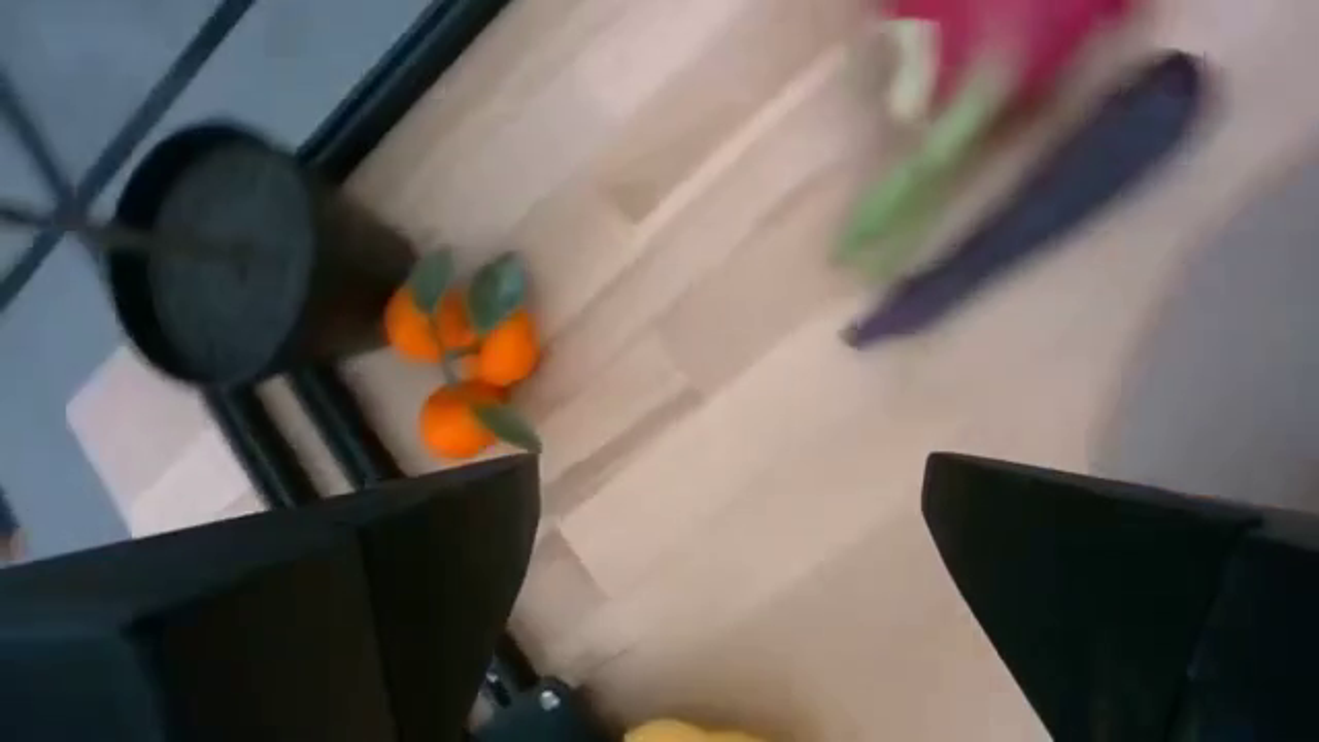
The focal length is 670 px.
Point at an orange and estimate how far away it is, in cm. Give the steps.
Pixel: (505, 361)
Opposite edges: (482, 380), (535, 328)
Span in pixels = √((535 − 482)² + (380 − 328)²) = 74 px
True span ≈ 3.8 cm
Distance from the camera = focal length × true span ÷ span in pixels = 670 × 3.8 ÷ 74 = 34.4 cm
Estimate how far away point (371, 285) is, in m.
0.328
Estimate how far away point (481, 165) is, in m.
0.369
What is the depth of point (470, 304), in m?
0.339
